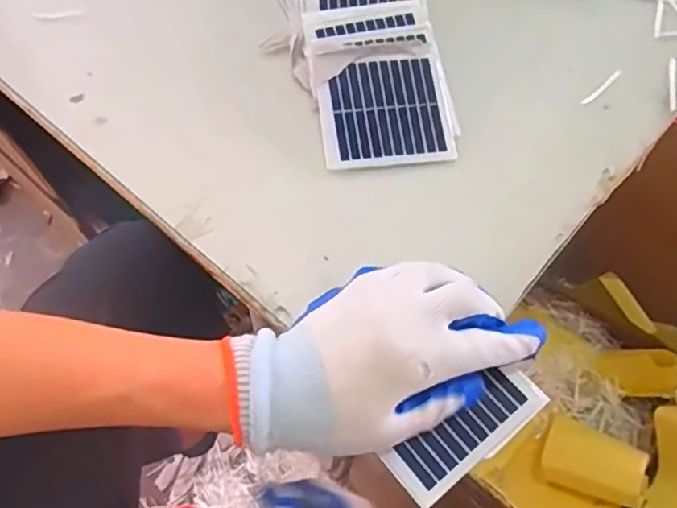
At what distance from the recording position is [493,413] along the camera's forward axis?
1.062 ft

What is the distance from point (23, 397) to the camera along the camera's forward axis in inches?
11.02

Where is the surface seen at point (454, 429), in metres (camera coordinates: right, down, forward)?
(0.064, 0.097, 0.317)

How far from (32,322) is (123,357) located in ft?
0.181

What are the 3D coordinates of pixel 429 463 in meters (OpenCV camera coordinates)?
(0.049, 0.112, 0.308)

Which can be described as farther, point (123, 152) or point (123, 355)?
point (123, 152)

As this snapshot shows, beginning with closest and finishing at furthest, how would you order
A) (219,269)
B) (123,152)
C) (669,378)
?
1. (219,269)
2. (669,378)
3. (123,152)

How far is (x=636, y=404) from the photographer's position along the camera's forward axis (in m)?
0.887

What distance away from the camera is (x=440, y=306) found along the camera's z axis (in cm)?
29.7

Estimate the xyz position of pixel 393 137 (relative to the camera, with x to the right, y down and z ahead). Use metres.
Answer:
(0.039, -0.084, 0.416)

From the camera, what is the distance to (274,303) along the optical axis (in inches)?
14.00

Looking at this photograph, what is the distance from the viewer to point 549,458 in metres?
0.748

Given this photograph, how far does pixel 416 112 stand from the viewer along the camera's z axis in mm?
424

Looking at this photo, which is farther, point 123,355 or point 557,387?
point 557,387

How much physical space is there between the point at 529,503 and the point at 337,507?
0.542 metres

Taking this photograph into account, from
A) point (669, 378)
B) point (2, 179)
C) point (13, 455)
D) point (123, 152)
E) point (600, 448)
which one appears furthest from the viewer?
point (2, 179)

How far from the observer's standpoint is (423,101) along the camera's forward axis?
427mm

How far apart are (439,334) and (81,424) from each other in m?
0.193

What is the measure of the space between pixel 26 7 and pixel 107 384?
0.724 m

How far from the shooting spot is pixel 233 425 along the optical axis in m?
0.281

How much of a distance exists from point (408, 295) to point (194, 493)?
2.844 feet

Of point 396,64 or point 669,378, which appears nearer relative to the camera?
point 396,64

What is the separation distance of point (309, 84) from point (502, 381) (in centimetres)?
25.7
